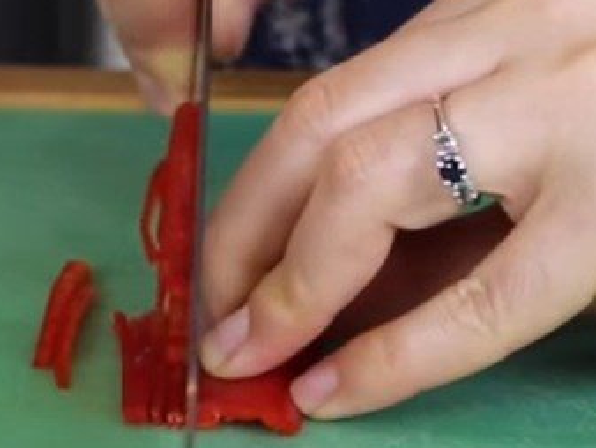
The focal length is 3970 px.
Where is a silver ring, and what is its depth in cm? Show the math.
Pixel: (454, 164)
Endpoints: (431, 103), (473, 210)
Apparent span = √((473 − 431)² + (210 − 103)²) = 115 px
Physical span ≈ 2.1 cm
Distance from the camera = focal length × physical span ÷ apparent span = 3970 × 2.1 ÷ 115 = 72.5 cm
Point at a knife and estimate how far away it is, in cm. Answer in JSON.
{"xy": [193, 295], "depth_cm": 70.5}
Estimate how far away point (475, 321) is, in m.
0.720
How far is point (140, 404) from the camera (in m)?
0.729
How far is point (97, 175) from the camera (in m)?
0.841
